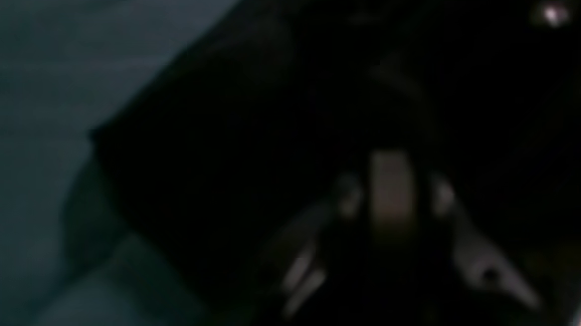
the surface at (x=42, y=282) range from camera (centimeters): 17.4
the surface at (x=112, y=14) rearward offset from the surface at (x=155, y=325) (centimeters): 3.2
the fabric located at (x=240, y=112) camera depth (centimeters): 16.9
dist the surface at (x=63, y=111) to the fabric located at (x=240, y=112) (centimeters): 6.2
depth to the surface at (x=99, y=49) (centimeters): 20.4
